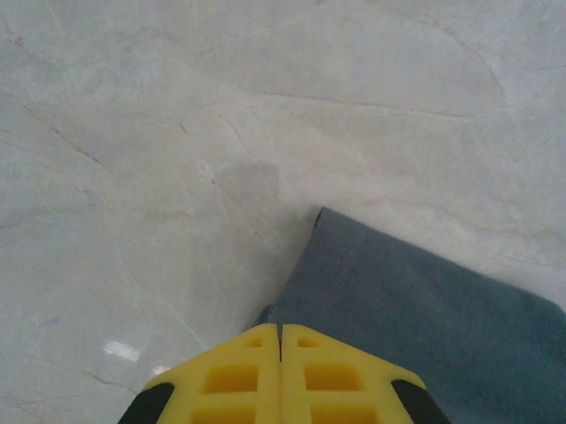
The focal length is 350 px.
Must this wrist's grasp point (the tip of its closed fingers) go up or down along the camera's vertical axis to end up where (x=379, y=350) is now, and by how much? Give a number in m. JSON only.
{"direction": "down", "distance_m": 0.030}

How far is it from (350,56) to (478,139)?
7.4 cm

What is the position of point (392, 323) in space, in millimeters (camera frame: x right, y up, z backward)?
(55, -53, -165)

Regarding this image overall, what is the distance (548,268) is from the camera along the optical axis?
176mm

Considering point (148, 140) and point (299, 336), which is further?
point (148, 140)

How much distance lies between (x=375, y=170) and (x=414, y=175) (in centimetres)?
1.9

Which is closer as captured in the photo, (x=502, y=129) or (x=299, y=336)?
(x=299, y=336)

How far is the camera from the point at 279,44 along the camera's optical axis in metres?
0.156

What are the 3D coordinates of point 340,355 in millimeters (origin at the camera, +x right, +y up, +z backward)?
(13, -30, -72)

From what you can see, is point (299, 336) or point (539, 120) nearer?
point (299, 336)

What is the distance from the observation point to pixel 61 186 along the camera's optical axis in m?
0.152

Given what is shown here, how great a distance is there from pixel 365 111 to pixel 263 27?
60 millimetres

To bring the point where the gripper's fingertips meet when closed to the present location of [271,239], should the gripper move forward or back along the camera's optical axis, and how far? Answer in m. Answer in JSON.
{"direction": "forward", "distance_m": 0.069}

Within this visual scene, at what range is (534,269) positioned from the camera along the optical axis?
175 mm

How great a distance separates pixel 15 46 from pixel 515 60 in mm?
227

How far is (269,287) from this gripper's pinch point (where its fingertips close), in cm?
7.1

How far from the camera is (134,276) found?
0.158 metres

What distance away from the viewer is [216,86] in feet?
0.507

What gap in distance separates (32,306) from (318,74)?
167mm

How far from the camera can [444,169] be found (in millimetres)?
167

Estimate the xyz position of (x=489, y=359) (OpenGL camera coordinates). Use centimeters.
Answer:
(10.5, -7.3, -17.1)

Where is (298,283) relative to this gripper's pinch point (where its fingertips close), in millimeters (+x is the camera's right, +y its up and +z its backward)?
(9, 3, -69)

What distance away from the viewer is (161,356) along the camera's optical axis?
0.161 meters

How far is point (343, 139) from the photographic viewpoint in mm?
162
